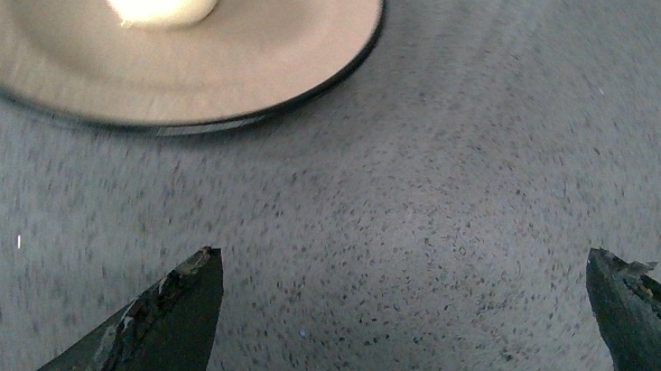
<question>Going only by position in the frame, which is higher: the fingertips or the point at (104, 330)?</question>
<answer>The fingertips</answer>
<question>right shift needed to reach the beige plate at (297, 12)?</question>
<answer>No</answer>
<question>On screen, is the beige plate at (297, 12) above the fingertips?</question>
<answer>Yes</answer>
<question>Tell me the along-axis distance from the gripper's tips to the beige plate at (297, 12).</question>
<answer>About 0.197 m</answer>
